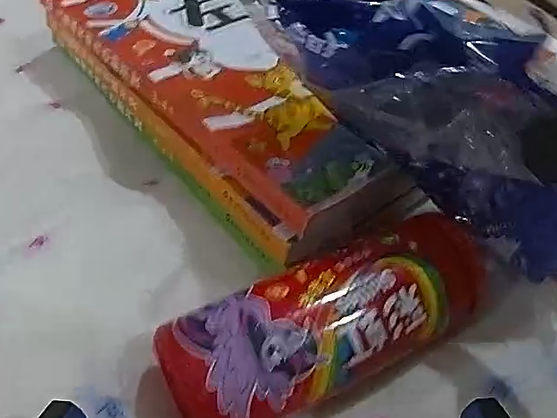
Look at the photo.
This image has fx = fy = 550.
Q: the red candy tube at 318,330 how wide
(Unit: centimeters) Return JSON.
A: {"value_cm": 3.6}
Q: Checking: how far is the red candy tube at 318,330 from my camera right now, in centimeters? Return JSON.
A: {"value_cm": 13.1}
